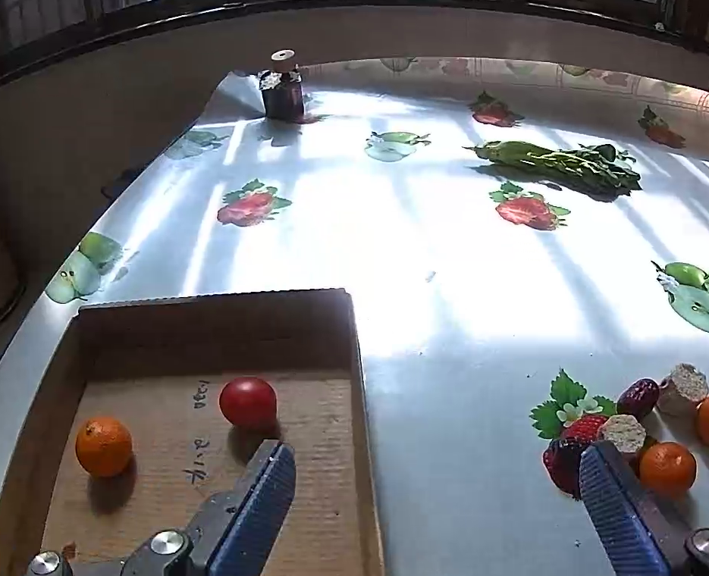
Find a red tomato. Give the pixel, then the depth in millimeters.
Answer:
(248, 402), 245 millimeters

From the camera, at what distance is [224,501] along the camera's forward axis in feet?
0.292

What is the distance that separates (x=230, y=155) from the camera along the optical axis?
1.812 ft

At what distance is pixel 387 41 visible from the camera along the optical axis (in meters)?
1.157

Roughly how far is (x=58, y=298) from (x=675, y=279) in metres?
0.521

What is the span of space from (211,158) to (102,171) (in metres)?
1.203

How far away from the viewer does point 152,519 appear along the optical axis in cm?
21.1

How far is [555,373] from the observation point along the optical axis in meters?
0.269

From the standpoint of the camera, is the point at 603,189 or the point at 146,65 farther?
the point at 146,65

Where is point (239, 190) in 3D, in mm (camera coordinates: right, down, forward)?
(-124, -103, 479)

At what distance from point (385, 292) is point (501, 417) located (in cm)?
12.8

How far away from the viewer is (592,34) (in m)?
1.049

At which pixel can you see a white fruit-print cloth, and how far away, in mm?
[441, 280], 343 mm

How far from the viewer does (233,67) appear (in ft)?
4.050

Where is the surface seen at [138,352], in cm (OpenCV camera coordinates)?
(-15.7, 4.2, 30.7)

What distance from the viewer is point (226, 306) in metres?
0.295

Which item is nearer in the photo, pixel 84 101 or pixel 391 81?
pixel 391 81

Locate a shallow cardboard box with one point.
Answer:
(358, 417)

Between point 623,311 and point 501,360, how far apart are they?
0.370 feet

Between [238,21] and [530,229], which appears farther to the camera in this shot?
[238,21]
